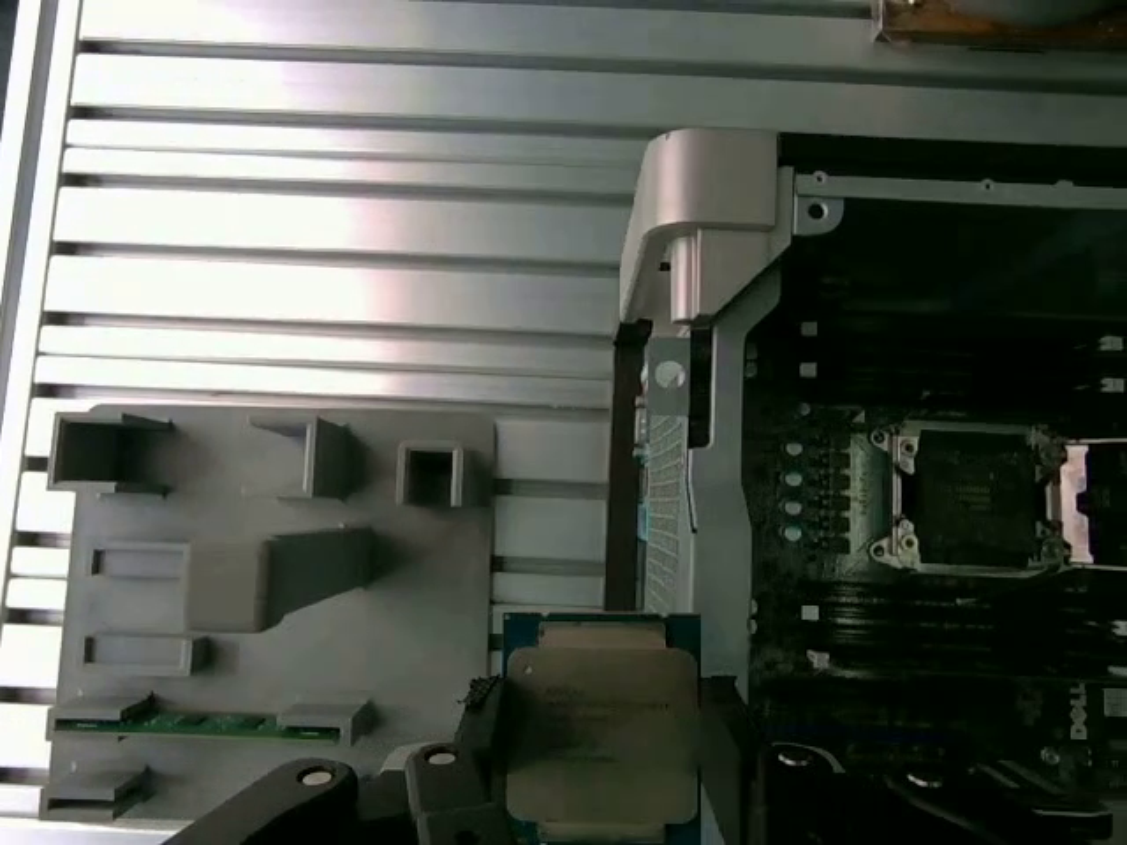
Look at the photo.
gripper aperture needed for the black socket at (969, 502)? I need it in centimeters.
about 6.2 centimeters
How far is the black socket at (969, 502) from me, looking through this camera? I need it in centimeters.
about 33.7 centimeters
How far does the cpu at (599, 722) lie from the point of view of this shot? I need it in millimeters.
about 151 millimeters
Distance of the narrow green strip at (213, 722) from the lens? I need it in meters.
about 0.333 meters
